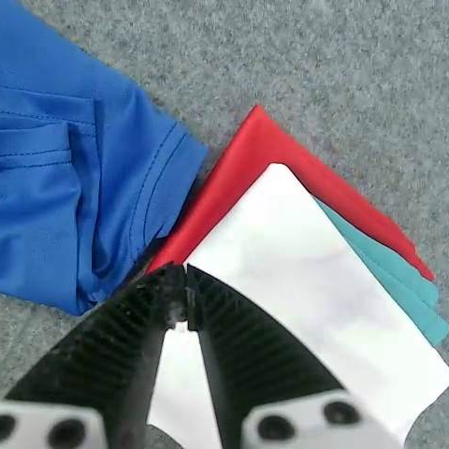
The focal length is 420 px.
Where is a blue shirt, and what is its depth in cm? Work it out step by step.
Location: (55, 172)
Endpoints: (63, 38), (63, 309)
Size in pixels = 309 - 38 = 271 px
Real size ≈ 13.8 cm
Distance = focal length · real size / size in pixels = 420 · 13.8 / 271 = 21.4 cm
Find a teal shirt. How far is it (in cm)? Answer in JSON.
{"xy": [411, 290], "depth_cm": 26.4}
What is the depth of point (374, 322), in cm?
23.9
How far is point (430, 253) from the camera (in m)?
0.323
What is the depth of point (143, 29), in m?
0.233
